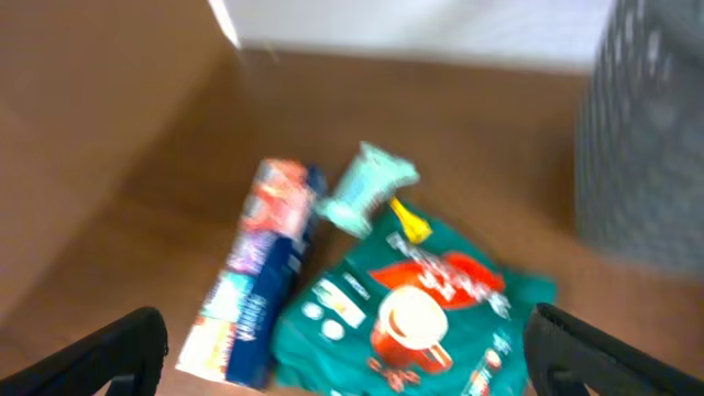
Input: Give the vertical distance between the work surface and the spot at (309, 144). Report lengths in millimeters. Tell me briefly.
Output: Its height is 0 mm.
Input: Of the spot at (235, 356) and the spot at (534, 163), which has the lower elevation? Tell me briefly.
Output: The spot at (534, 163) is lower.
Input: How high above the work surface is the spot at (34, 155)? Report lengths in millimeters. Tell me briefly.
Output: Its height is 114 mm.
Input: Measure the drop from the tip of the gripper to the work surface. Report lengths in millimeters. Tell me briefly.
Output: The tips are 303 mm up.
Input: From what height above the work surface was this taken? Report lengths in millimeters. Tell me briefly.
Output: It's 399 mm up.
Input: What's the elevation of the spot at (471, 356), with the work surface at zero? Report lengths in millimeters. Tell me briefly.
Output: It's 68 mm up.
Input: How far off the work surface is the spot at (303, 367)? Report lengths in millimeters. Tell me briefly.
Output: It's 56 mm up.
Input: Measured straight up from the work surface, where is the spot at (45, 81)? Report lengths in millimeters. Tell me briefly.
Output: It's 168 mm up.
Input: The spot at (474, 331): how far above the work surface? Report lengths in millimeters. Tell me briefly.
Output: It's 67 mm up.
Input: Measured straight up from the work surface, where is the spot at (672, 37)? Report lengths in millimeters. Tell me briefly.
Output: Its height is 272 mm.
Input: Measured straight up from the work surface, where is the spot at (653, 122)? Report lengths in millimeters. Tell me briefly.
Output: It's 213 mm up.
